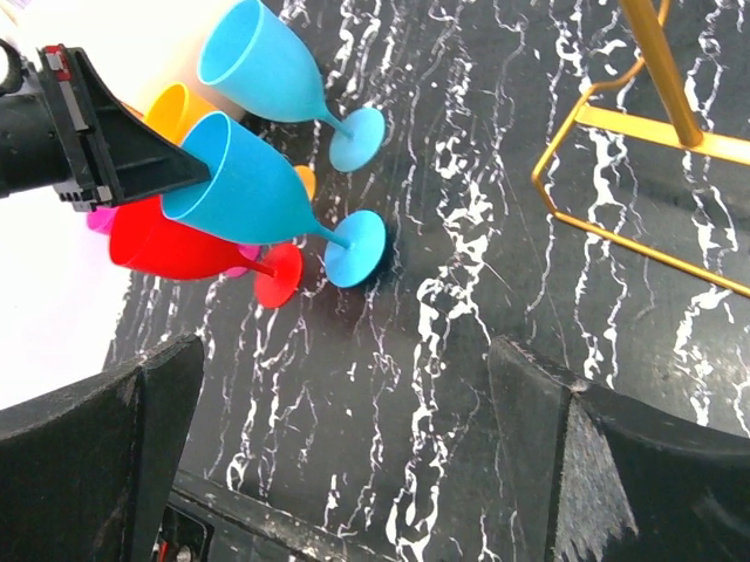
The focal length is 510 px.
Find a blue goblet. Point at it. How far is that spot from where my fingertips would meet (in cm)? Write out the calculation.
Where the fingertips would meet: at (343, 346), depth ≈ 14.9 cm
Blue goblet: at (257, 59), depth ≈ 39.7 cm
Ahead = object depth - fingertip depth = 39.7 - 14.9 = 24.8 cm
Right of the fingertips ≈ -8.1 cm
Down from the fingertips ≈ -19.6 cm
Distance = sqrt(ahead^2 + right^2 + down^2) = sqrt(24.8^2 + (-8.1)^2 + (-19.6)^2) = 32.6 cm
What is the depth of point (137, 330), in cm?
72.7
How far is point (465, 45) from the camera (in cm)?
47.8
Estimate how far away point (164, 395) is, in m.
0.121
